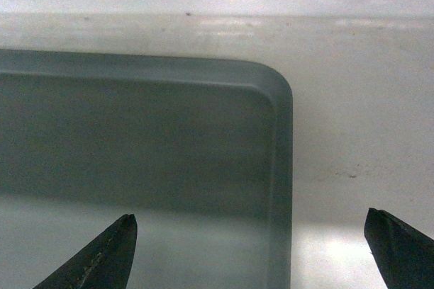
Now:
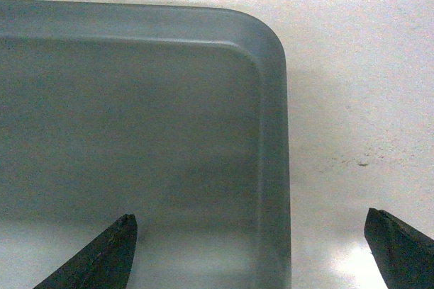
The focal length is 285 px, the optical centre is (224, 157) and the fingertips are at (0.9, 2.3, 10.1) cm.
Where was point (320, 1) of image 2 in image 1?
[323, 56]
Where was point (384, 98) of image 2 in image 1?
[371, 127]
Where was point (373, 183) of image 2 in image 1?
[361, 191]
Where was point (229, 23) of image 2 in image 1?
[251, 72]
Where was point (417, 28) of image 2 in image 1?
[401, 76]
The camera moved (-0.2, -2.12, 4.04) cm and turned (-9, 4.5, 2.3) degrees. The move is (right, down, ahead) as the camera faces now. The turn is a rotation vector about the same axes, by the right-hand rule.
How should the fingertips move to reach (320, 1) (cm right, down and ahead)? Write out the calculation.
In image 1: (323, 56)
Lens distortion: small
Corrected for the turn = (323, 56) rotated by (9, -4.5, -2.3) degrees = (299, 2)
Shift in x = 299 - 320 = -21 px
Pixels from centre = 299 - 224 = 75 px
Depth = (focal length * move right - pixels from centre * move ahead) / shift = (285 * (-0.2) - 75 * 4.04) / (-21) = (-57 - 303) / (-21) = -360 / (-21) = 17.1 cm
Right of the camera = (x - centre x) * depth / focal length = (320 - 224) * 17.1 / 285 = 5.8 cm
Down from the camera = (y - centre y) * depth / focal length = (1 - 157) * 17.1 / 285 = -9.4 cm
Offset = (right, down, depth) - fingertips = (5.8, -9.4, 17.1) - (0.9, 2.3, 10.1) = (4.9, -11.7, 7.0) cm
Is that point where the fingertips would close? no
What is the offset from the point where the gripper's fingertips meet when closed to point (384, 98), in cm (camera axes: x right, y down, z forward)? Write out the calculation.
In image 1: (371, 127)
Lens distortion: small
Corrected for the turn = (371, 127) rotated by (9, -4.5, -2.3) degrees = (345, 77)
Shift in x = 345 - 384 = -39 px
Pixels from centre = 345 - 224 = 121 px
Depth = (focal length * move right - pixels from centre * move ahead) / shift = (285 * (-0.2) - 121 * 4.04) / (-39) = (-57 - 488.84) / (-39) = -545.84 / (-39) = 14.0 cm
Right of the camera = (x - centre x) * depth / focal length = (384 - 224) * 14.0 / 285 = 7.9 cm
Down from the camera = (y - centre y) * depth / focal length = (98 - 157) * 14.0 / 285 = -2.9 cm
Offset = (right, down, depth) - fingertips = (7.9, -2.9, 14.0) - (0.9, 2.3, 10.1) = (7.0, -5.2, 3.9) cm
Is that point where the fingertips would close? no
